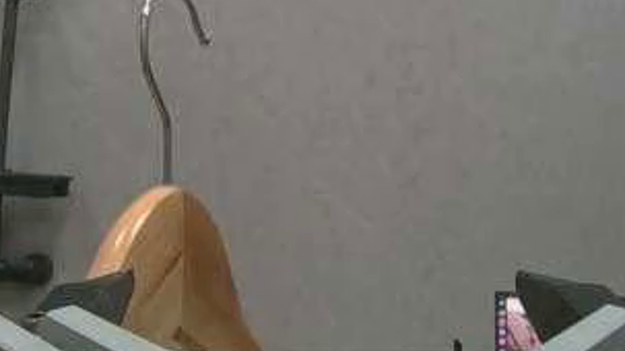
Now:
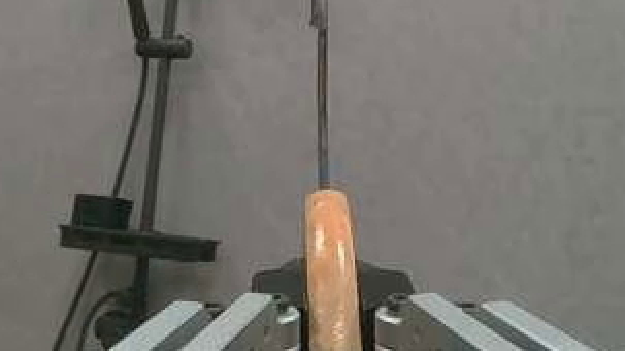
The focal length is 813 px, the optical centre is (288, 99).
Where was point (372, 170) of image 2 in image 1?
[218, 104]
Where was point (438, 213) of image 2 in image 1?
[280, 142]
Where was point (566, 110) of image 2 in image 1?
[395, 45]
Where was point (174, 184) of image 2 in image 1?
[25, 123]
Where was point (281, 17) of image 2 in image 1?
out of view
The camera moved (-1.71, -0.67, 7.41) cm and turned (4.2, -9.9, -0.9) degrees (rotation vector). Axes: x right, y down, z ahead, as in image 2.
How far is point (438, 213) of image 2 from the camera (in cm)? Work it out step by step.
Match in image 1: (280, 142)
Lens distortion: small
Corrected for the turn = (280, 142) rotated by (-4.2, 9.9, 0.9) degrees = (421, 204)
Disparity in x = 421 - 438 = -17 px
Pixels from centre = 421 - 288 = 133 px
Depth = (focal length * move right - pixels from centre * move ahead) / disparity = (813 * (-1.71) - 133 * 7.41) / (-17) = (-1390.23 - 985.53) / (-17) = -2375.76 / (-17) = 139.8 cm
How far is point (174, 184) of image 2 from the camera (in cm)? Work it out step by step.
Match in image 1: (25, 123)
Lens distortion: small
Corrected for the turn = (25, 123) rotated by (-4.2, 9.9, 0.9) degrees = (172, 178)
Disparity in y = 178 - 184 = -6 px, too small to triangulate
Estimated depth: about 155.7 cm
